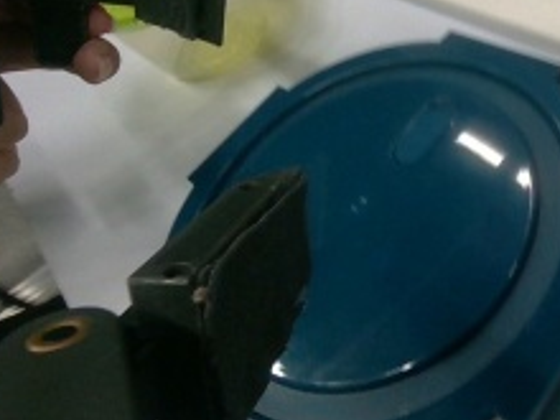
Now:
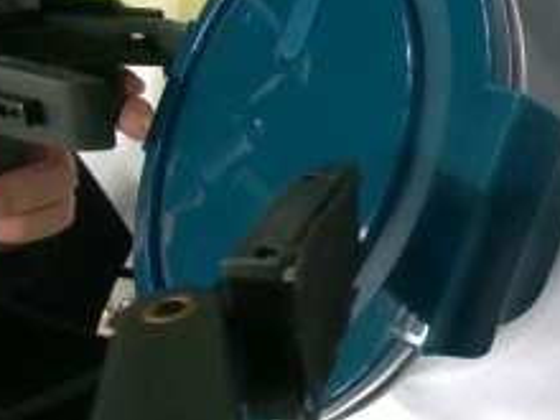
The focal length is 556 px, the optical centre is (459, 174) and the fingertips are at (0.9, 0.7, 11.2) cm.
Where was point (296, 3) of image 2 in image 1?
[415, 118]
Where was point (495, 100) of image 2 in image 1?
out of view
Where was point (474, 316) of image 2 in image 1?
[551, 415]
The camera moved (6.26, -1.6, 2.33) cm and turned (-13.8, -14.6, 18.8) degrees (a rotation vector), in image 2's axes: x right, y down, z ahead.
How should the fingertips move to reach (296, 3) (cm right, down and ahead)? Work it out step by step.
Same point in image 1: (415, 118)
Lens distortion: small
Corrected for the turn = (415, 118) rotated by (13.8, 14.6, -18.8) degrees = (517, -28)
Parallax in x = 517 − 296 = 221 px
Pixels from centre = 517 − 459 = 58 px
Depth = (focal length × move right − pixels from centre × move ahead) ÷ parallax = (556 × 6.26 − 58 × 2.33) ÷ 221 = (3480.56 − 135.14) ÷ 221 = 3345.42 ÷ 221 = 15.1 cm
Right of the camera = (x − centre x) × depth ÷ focal length = (296 − 459) × 15.1 ÷ 556 = -4.4 cm
Down from the camera = (y − centre y) × depth ÷ focal length = (3 − 174) × 15.1 ÷ 556 = -4.6 cm
Offset = (right, down, depth) − fingertips = (-4.4, -4.6, 15.1) − (0.9, 0.7, 11.2) = (-5.3, -5.3, 3.9) cm
Would closing now pinch that exact spot? no
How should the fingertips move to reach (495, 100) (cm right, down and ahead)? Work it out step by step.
Same point in image 1: out of view, so can't triangulate
Estimated depth ≈ 10.2 cm
Right of the camera = (x − centre x) × depth ÷ focal length = (495 − 459) × 10.2 ÷ 556 = 0.7 cm
Down from the camera = (y − centre y) × depth ÷ focal length = (100 − 174) × 10.2 ÷ 556 = -1.4 cm
Offset = (right, down, depth) − fingertips = (0.7, -1.4, 10.2) − (0.9, 0.7, 11.2) = (-0.2, -2.1, -1.0) cm
Would closing now pinch that exact spot? no
